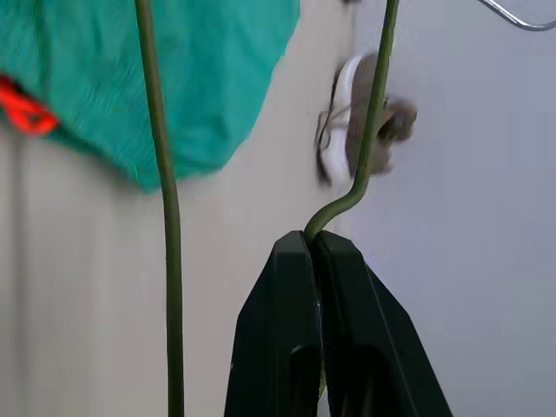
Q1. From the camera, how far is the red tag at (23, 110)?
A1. Its depth is about 5.8 inches.

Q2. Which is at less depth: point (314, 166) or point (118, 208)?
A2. It's point (118, 208).

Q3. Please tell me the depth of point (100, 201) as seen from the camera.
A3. 7.7 inches.

